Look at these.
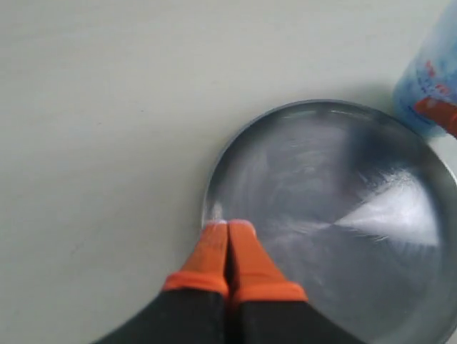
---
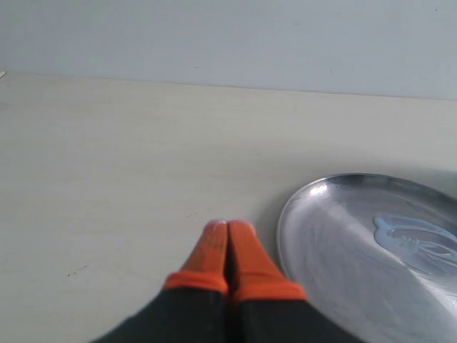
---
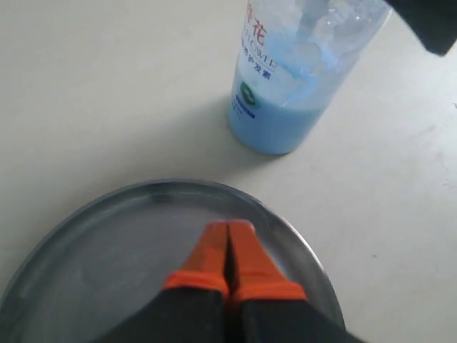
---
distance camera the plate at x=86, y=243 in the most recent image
~29.2 centimetres
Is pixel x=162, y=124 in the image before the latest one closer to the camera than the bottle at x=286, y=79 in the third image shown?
No
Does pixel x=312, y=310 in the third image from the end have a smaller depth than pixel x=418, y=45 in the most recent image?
Yes
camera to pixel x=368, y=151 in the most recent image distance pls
~35.6 centimetres
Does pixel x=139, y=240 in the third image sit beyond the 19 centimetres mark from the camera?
Yes
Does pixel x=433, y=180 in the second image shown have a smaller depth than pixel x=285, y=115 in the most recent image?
No
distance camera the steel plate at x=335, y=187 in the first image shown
~35.9 centimetres
